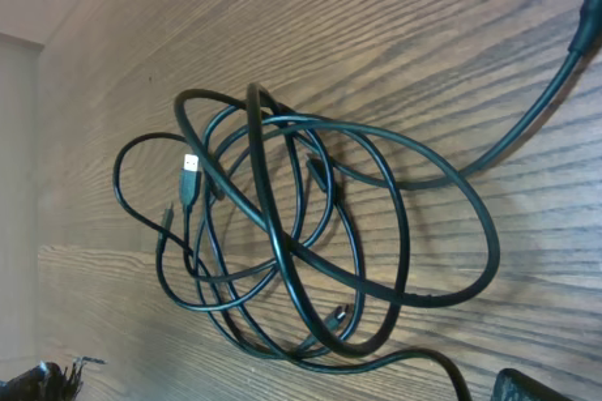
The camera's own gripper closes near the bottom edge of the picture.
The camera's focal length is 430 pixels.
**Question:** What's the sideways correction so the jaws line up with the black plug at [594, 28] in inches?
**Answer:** 4.4 inches right

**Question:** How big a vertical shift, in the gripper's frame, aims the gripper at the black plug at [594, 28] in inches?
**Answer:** 3.0 inches up

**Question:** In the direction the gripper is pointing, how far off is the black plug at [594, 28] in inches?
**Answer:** 3.9 inches

